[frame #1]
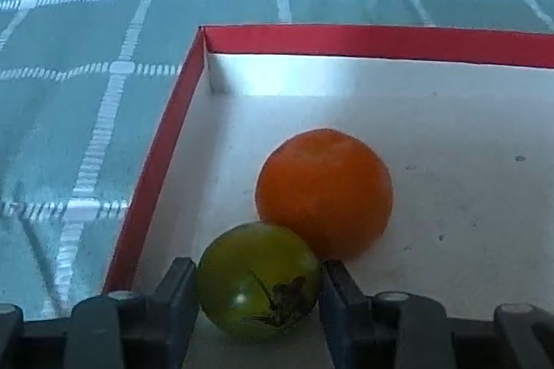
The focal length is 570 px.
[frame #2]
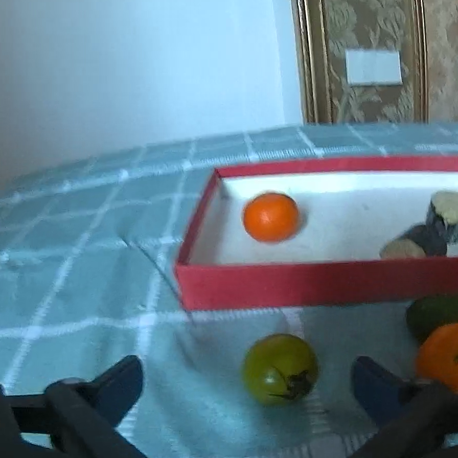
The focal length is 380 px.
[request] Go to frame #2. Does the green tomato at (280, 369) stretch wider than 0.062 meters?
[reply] no
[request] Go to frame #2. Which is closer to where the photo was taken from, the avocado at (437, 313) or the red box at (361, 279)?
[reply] The closer one is the avocado.
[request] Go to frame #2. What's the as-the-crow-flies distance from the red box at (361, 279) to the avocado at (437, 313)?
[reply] 0.050 meters or so.
